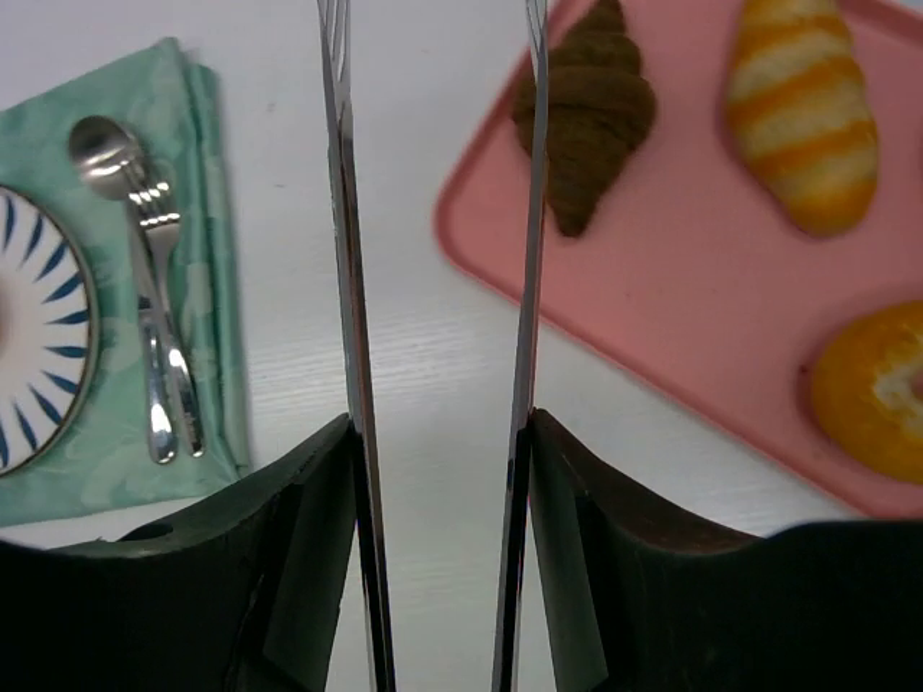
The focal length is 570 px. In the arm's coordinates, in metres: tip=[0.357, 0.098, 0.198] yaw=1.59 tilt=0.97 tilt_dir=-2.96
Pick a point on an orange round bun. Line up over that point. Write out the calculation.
Orange round bun: at (873, 391)
Where the gripper would land: (527, 406)
Offset right in the image ≈ 0.154 m
Offset up in the image ≈ 0.006 m
Image right, in the arm's axes = (cos(yaw), sin(yaw)) = (cos(1.59), sin(1.59)) = (-0.019, 1.000)
Image up, in the arm's axes = (-sin(yaw), cos(yaw)) = (-1.000, -0.019)
Move = offset right × image right + offset up × image up = 0.154 × (-0.019, 1.000) + 0.006 × (-1.000, -0.019) = (-0.009, 0.154) m
Goal = tip + move = (0.357, 0.098) + (-0.009, 0.154) = (0.348, 0.252) m
Length of the move = √((-0.009)² + 0.154²) = 0.154 m
Lined up already (within 0.02 m)? 0.154 ≥ 0.02, so no
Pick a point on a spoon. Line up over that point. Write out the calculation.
Spoon: at (101, 144)
Where the gripper would land: (527, 406)
Offset right in the image ≈ -0.256 m
Offset up in the image ≈ 0.165 m
Image right, in the arm's axes = (cos(yaw), sin(yaw)) = (cos(1.59), sin(1.59)) = (-0.019, 1.000)
Image up, in the arm's axes = (-sin(yaw), cos(yaw)) = (-1.000, -0.019)
Move = offset right × image right + offset up × image up = -0.256 × (-0.019, 1.000) + 0.165 × (-1.000, -0.019) = (-0.160, -0.259) m
Goal = tip + move = (0.357, 0.098) + (-0.160, -0.259) = (0.197, -0.161) m
Length of the move = √((-0.160)² + (-0.259)²) = 0.304 m
Lined up already (within 0.02 m)? 0.304 ≥ 0.02, so no
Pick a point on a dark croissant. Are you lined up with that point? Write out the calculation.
Dark croissant: at (590, 117)
Where the gripper would land: (527, 406)
Offset right in the image ≈ 0.040 m
Offset up in the image ≈ 0.133 m
Image right, in the arm's axes = (cos(yaw), sin(yaw)) = (cos(1.59), sin(1.59)) = (-0.019, 1.000)
Image up, in the arm's axes = (-sin(yaw), cos(yaw)) = (-1.000, -0.019)
Move = offset right × image right + offset up × image up = 0.040 × (-0.019, 1.000) + 0.133 × (-1.000, -0.019) = (-0.134, 0.037) m
Goal = tip + move = (0.357, 0.098) + (-0.134, 0.037) = (0.223, 0.135) m
Length of the move = √((-0.134)² + 0.037²) = 0.139 m
Lined up (within 0.02 m)? 0.139 ≥ 0.02, so no
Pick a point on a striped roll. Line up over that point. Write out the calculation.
Striped roll: at (801, 117)
Where the gripper would land: (527, 406)
Offset right in the image ≈ 0.130 m
Offset up in the image ≈ 0.128 m
Image right, in the arm's axes = (cos(yaw), sin(yaw)) = (cos(1.59), sin(1.59)) = (-0.019, 1.000)
Image up, in the arm's axes = (-sin(yaw), cos(yaw)) = (-1.000, -0.019)
Move = offset right × image right + offset up × image up = 0.130 × (-0.019, 1.000) + 0.128 × (-1.000, -0.019) = (-0.130, 0.128) m
Goal = tip + move = (0.357, 0.098) + (-0.130, 0.128) = (0.227, 0.226) m
Length of the move = √((-0.130)² + 0.128²) = 0.182 m
Lined up already (within 0.02 m)? 0.182 ≥ 0.02, so no
